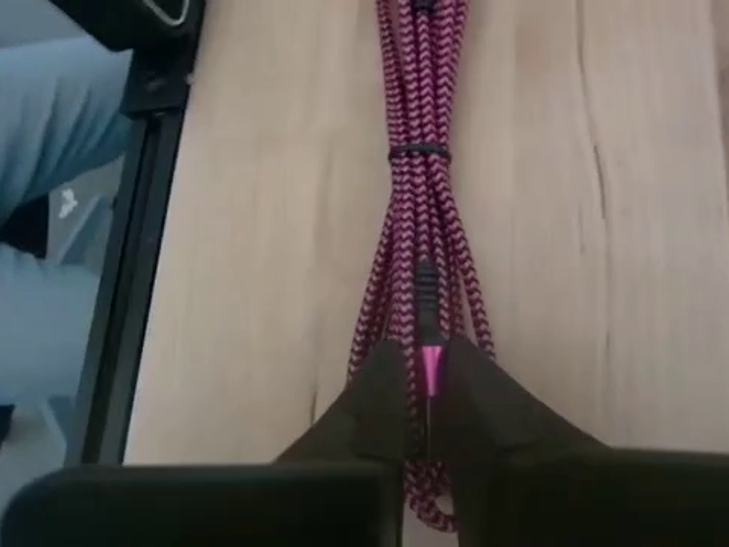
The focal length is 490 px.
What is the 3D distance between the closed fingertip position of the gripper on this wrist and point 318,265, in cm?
3.5

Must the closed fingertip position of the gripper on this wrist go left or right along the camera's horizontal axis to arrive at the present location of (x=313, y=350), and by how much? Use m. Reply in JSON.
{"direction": "left", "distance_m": 0.024}

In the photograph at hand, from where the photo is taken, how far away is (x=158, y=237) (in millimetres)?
141

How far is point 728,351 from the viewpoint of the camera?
0.095 m

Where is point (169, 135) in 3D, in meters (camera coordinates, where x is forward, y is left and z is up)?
(0.147, 0.058, 0.041)

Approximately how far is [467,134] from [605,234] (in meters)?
0.040

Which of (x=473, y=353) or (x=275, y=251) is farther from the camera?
(x=275, y=251)

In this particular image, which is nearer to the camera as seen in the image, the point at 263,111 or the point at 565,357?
the point at 565,357

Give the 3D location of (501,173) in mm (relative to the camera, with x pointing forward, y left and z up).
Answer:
(116, -33, 23)

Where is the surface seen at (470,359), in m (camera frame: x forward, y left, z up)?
(0.091, -0.020, -0.016)

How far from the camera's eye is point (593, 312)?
0.340ft

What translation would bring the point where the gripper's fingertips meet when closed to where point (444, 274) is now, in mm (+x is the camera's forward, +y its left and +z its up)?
(0, -6, 19)

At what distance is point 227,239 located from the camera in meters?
0.134

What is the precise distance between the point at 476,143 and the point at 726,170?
0.175 ft

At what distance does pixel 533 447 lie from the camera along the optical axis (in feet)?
0.201

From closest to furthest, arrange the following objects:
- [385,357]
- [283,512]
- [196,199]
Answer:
[283,512]
[385,357]
[196,199]

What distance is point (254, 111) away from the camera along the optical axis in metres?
0.141

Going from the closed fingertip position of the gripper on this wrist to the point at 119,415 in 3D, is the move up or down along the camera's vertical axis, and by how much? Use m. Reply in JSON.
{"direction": "down", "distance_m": 0.019}

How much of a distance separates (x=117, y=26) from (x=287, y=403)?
12.3 cm

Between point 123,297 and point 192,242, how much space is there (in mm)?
26

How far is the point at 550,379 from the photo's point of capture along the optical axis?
0.103m

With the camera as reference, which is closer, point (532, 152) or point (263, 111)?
point (532, 152)

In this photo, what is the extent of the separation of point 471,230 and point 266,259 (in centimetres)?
5.3

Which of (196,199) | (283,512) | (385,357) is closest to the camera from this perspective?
(283,512)

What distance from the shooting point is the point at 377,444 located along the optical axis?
0.202 ft

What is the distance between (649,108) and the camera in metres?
0.110

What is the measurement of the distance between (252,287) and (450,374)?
0.063m
